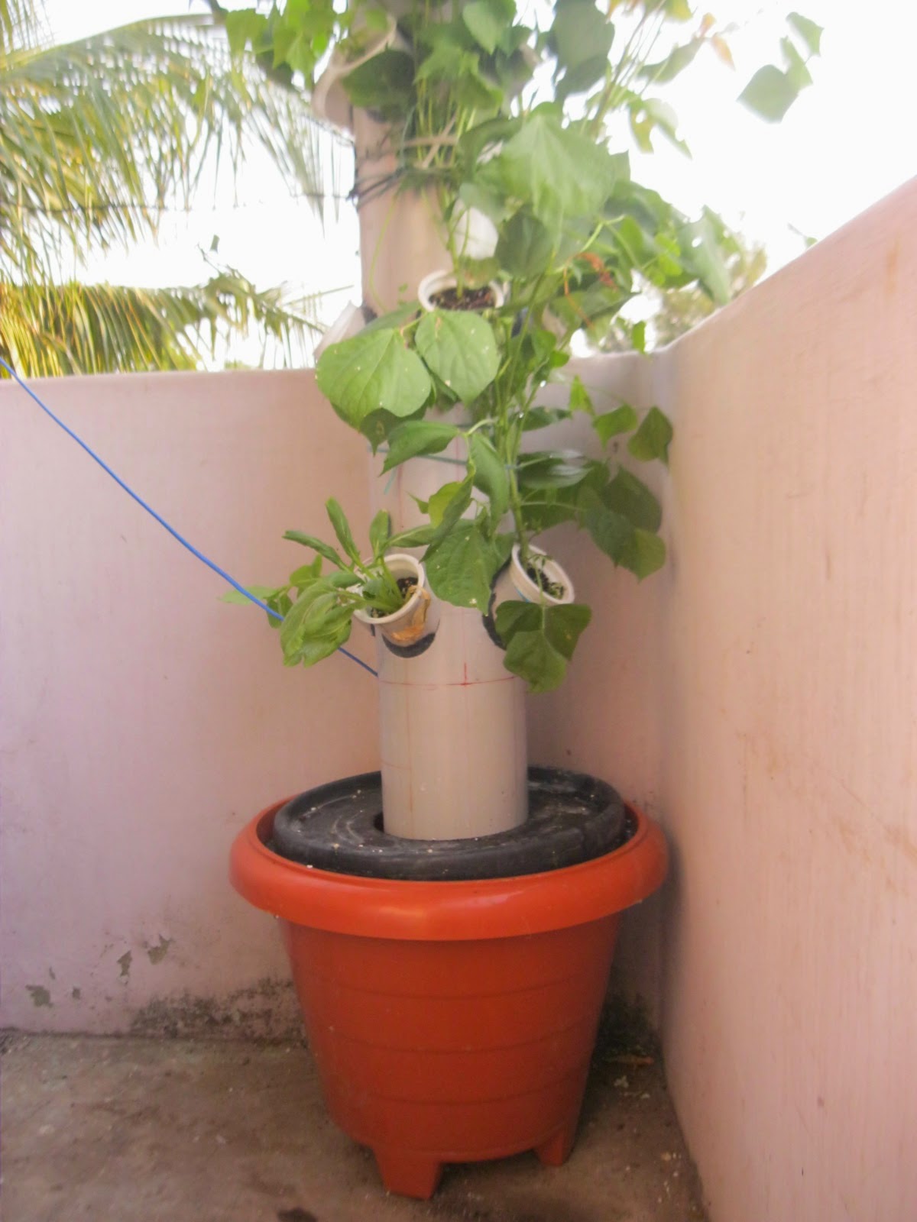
### Do you know how wide the white pvc pipe at 461,659 is?
Options: 0.08m | 0.37m | 0.22m | 0.13m
0.13m

### How wide does the green leafy plant at 332,590 measure?
Options: 0.17m | 0.09m
0.17m

### The green leafy plant at 332,590 — depth?
Options: 1.00m | 0.44m | 0.67m | 1.49m
1.49m

### How long is the plastic pot rim?
Options: 0.26m | 0.45m
0.45m

### How distant is the green leafy plant at 332,590 from the orange plastic pot at 450,997?
Options: 0.86m | 0.46m
0.46m

